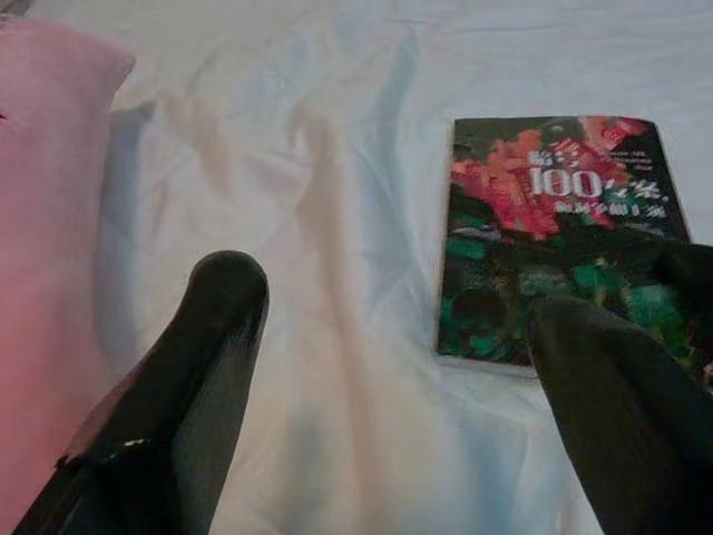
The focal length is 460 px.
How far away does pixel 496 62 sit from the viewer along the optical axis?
0.396 meters

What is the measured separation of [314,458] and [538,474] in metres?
0.103

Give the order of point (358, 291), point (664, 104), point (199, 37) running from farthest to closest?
point (199, 37) → point (664, 104) → point (358, 291)

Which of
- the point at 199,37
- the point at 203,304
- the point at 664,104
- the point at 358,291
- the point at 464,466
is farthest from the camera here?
the point at 199,37

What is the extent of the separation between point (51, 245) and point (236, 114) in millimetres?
211

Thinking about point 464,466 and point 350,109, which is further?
point 350,109

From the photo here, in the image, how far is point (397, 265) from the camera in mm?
275

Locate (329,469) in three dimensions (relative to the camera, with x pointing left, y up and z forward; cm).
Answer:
(1.4, -9.4, 21.2)

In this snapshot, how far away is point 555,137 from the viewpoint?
0.327m

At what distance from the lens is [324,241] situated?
28.8 cm

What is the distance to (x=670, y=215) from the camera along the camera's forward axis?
278mm

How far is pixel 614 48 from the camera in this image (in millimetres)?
401

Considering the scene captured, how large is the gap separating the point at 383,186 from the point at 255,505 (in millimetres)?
206

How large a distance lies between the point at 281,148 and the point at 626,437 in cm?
31.3

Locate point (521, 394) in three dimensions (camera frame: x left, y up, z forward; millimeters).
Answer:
(-81, -62, 225)

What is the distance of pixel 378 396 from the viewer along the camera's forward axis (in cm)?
22.9

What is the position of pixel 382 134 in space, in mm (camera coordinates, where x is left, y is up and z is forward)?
(-18, 102, 346)

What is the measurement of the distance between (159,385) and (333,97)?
352 mm

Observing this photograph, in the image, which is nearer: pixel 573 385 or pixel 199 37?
pixel 573 385

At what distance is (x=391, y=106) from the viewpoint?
366 millimetres

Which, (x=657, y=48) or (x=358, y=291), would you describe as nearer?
(x=358, y=291)

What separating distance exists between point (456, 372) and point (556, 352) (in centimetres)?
15.0

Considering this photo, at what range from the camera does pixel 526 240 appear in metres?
0.276
